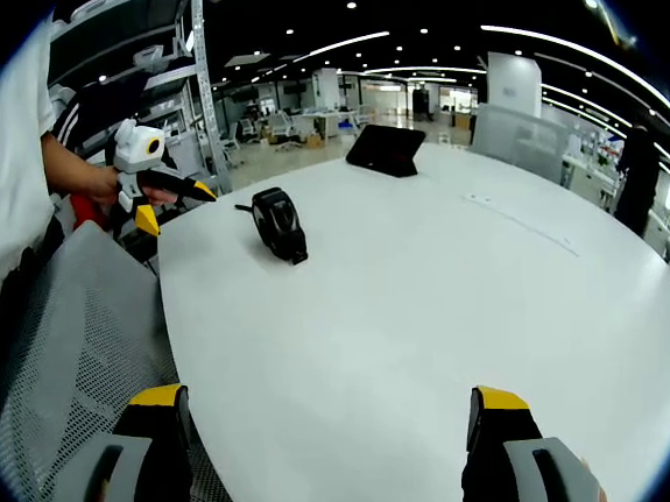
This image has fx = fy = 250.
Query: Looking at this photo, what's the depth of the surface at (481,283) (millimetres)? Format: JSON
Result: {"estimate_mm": 259}
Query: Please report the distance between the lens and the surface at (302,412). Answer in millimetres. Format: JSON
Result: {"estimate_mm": 159}
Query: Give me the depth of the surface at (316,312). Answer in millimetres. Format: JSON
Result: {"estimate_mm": 246}
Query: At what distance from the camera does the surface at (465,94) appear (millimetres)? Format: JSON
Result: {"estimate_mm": 4489}
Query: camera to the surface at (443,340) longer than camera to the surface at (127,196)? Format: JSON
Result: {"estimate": false}
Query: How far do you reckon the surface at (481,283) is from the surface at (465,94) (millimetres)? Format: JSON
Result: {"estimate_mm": 6473}
